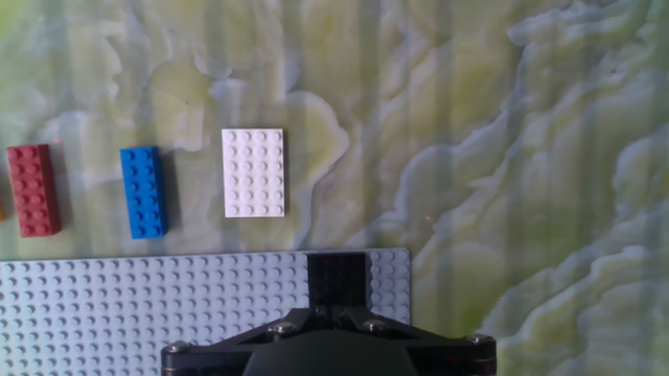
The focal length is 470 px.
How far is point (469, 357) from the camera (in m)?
0.119
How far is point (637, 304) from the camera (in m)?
0.279
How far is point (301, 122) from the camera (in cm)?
25.4
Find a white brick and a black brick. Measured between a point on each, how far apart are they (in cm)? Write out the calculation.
White brick: pixel (253, 171), depth ≈ 25.3 cm
Black brick: pixel (337, 277), depth ≈ 25.8 cm
Offset in the image plane ≈ 7.3 cm
Depth offset = 25.8 − 25.3 = 0.5 cm
Distance = √(offset in the image plane² + depth offset²) = √(7.3² + 0.5²) = 7.3 cm
